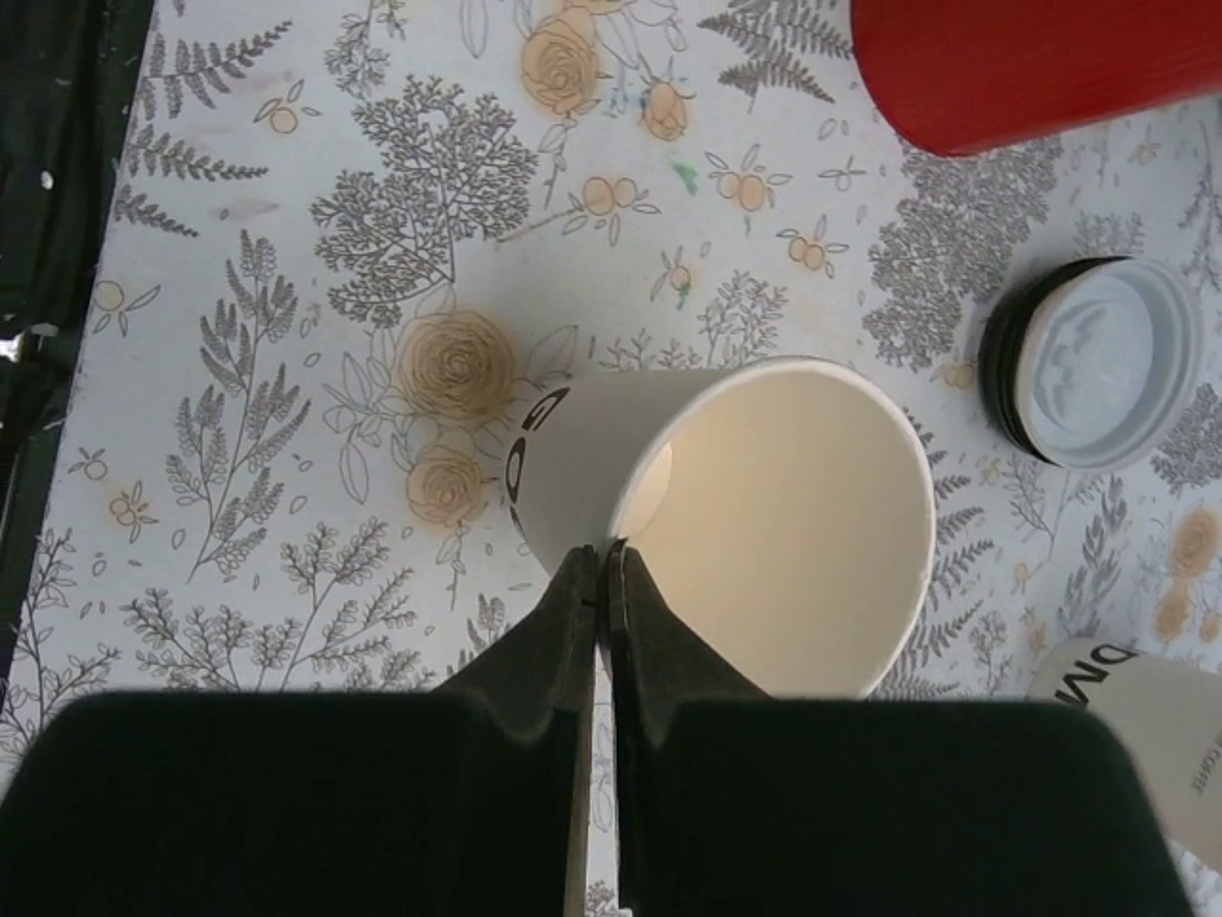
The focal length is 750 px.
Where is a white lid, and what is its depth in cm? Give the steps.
Location: (1110, 362)
Edge pixels: (1085, 470), (1131, 259)
Apparent size = sqrt((1131 - 1085)**2 + (470 - 259)**2) = 216 px
Actual size ~ 9.1 cm
Distance from the camera = focal length * actual size / apparent size = 750 * 9.1 / 216 = 31.6 cm
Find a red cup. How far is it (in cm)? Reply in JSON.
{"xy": [965, 75], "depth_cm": 25.5}
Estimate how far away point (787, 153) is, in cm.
28.4
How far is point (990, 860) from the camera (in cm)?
3.0
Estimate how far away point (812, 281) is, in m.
0.298
